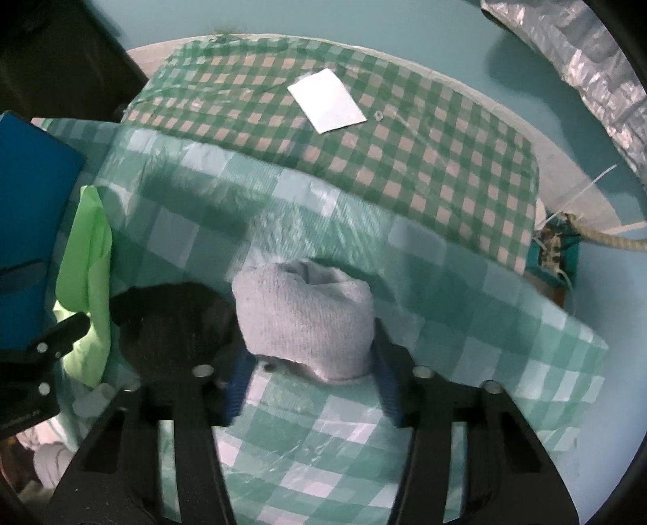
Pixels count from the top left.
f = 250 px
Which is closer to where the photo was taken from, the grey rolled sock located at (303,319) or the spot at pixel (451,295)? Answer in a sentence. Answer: The grey rolled sock located at (303,319) sits closer.
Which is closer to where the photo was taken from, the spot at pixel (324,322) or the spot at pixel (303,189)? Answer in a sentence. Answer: The spot at pixel (324,322) sits closer.
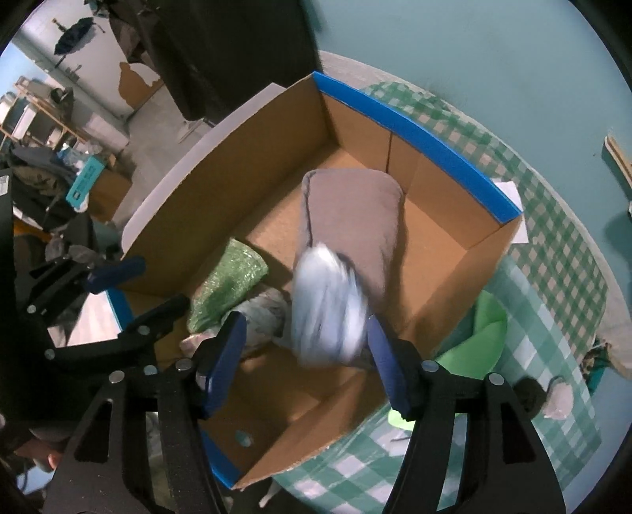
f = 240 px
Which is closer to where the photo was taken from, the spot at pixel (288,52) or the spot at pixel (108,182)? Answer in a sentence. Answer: The spot at pixel (288,52) sits closer.
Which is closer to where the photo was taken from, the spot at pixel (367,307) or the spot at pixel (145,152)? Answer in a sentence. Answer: The spot at pixel (367,307) sits closer.
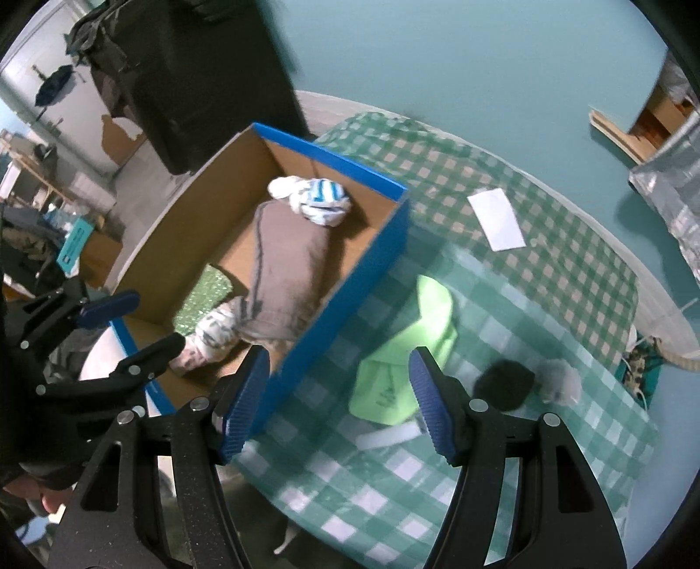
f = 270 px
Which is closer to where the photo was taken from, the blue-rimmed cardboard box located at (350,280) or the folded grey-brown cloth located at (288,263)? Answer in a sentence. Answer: The blue-rimmed cardboard box sits closer.
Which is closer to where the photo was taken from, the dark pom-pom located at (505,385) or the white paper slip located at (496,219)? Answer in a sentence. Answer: The dark pom-pom sits closer.
